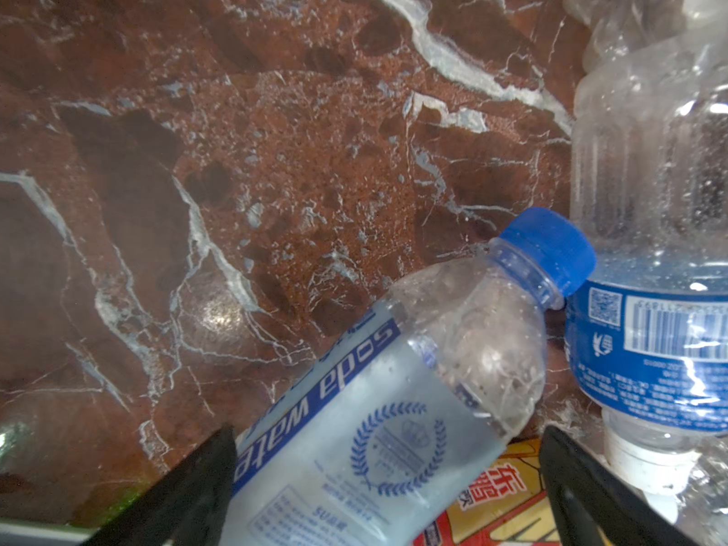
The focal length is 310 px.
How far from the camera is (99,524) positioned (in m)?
0.141

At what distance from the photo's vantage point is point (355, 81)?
0.119m

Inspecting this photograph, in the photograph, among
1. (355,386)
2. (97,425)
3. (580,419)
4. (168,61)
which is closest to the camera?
(355,386)

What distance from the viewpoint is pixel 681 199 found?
8.6 centimetres

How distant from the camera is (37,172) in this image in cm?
11.4

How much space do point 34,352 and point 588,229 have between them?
0.700ft

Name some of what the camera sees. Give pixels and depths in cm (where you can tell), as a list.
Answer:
- clear soda-water bottle (447,341)
- blue-labelled bottle (674,350): 9.4 cm

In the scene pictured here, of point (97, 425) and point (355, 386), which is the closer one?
point (355, 386)

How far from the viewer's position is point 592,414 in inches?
6.46

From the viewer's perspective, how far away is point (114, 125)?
11.3 centimetres

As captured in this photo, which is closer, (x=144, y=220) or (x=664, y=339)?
(x=664, y=339)

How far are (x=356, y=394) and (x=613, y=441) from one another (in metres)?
0.127

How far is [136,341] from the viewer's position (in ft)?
0.420

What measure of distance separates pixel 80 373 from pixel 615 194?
0.208 meters

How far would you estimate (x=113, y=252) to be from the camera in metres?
0.121

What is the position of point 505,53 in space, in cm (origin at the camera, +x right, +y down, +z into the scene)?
(5.9, -8.5, 12.2)

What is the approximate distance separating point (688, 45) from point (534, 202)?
66 mm

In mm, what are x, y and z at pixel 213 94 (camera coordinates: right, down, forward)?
(-54, -60, 115)
